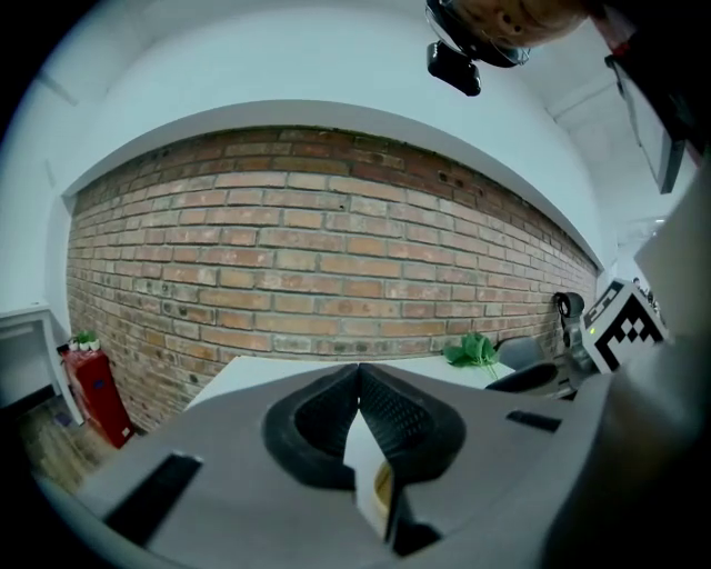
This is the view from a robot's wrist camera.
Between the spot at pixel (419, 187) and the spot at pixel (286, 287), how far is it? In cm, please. about 50.3 centimetres
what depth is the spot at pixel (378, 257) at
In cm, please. about 46.3 centimetres
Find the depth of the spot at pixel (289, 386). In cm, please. about 7.4 centimetres
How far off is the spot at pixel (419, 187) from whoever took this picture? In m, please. about 0.475 metres
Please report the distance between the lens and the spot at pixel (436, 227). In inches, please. about 19.3 inches
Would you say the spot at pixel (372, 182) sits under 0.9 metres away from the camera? yep
